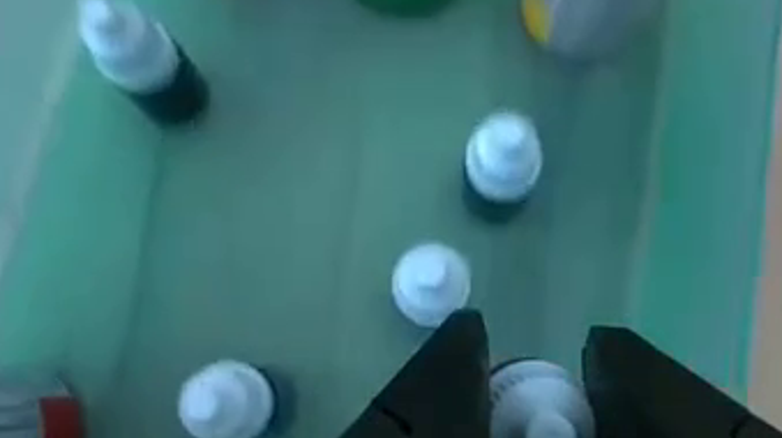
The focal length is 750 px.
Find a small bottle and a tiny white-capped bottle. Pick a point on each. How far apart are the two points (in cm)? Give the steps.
Small bottle: at (139, 58), depth ≈ 17.2 cm
Tiny white-capped bottle: at (540, 404), depth ≈ 9.2 cm
Difference across the image ≈ 10.5 cm
Depth difference = 17.2 - 9.2 = 8.0 cm
Distance = √(difference across the image² + depth difference²) = √(10.5² + 8.0²) = 13.2 cm
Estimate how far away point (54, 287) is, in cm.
19.5
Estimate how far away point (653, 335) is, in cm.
20.0
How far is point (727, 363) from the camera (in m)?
0.20
